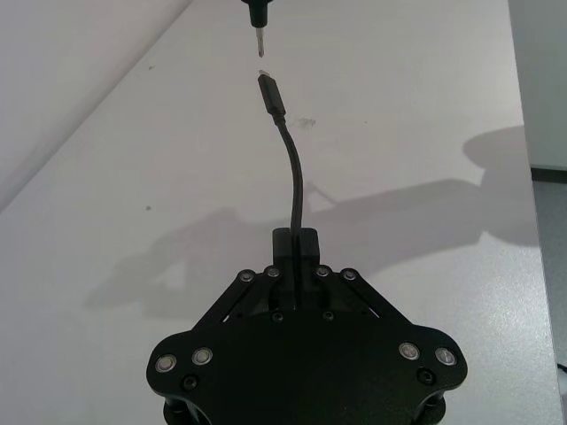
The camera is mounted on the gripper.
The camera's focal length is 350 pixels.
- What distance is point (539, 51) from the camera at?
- around 39.9 in
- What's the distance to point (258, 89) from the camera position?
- around 17.6 in
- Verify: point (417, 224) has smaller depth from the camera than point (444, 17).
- yes
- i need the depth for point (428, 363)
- around 4.0 in
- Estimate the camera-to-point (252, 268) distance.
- around 11.4 in
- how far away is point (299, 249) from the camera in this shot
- around 6.5 in
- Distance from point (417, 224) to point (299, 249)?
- around 6.0 in
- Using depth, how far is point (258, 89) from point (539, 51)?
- around 40.1 in
